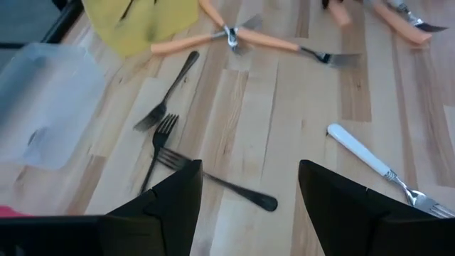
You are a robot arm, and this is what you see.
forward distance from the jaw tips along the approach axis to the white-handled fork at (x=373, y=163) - 15 cm.
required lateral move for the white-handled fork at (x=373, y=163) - Right.
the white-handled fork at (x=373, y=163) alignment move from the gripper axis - 16 cm right / 8 cm down.
